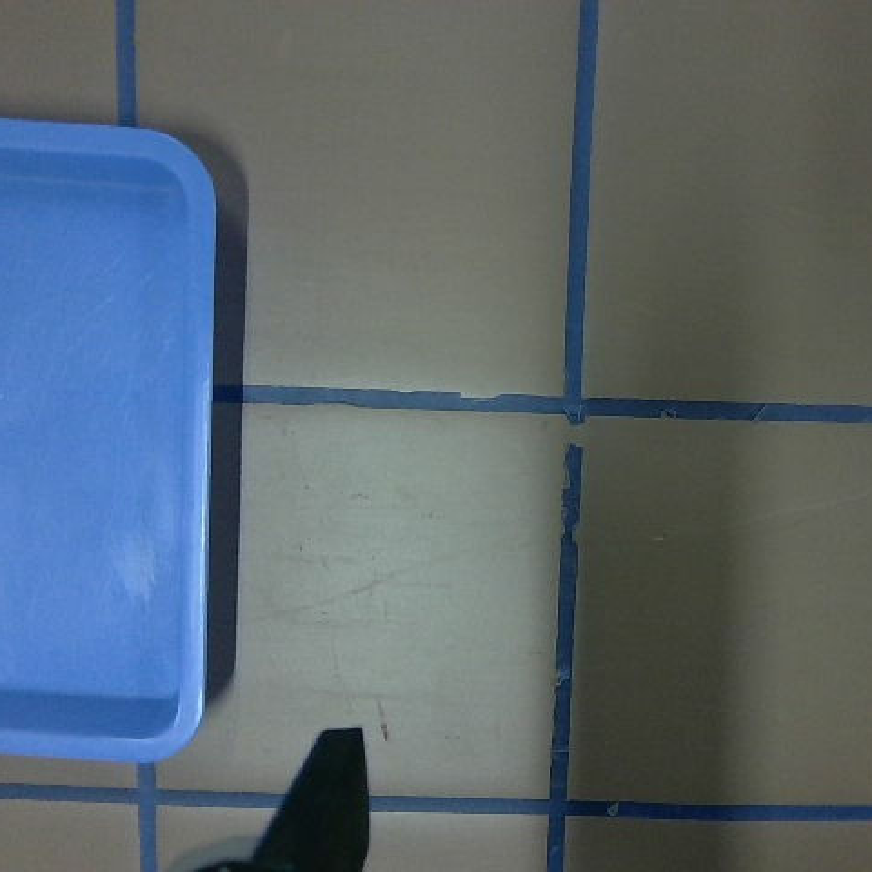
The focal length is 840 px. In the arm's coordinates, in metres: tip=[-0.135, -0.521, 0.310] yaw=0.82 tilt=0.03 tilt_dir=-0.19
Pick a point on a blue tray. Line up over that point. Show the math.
Blue tray: pixel (88, 218)
Where the gripper would land: (566, 470)
Error right in the image ≈ -0.253 m
Error up in the image ≈ 0.138 m
Image right, in the arm's axes = (cos(yaw), sin(yaw)) = (cos(0.82), sin(0.82)) = (0.682, 0.731)
Image up, in the arm's axes = (-sin(yaw), cos(yaw)) = (-0.731, 0.682)
Move = error right · image right + error up · image up = -0.253 · (0.682, 0.731) + 0.138 · (-0.731, 0.682) = (-0.273, -0.091) m
Target = tip + move = (-0.135, -0.521) + (-0.273, -0.091) = (-0.408, -0.612) m
Distance to move = √((-0.273)² + (-0.091)²) = 0.288 m
Lined up to begin with (within 0.02 m)? 0.288 ≥ 0.02, so no
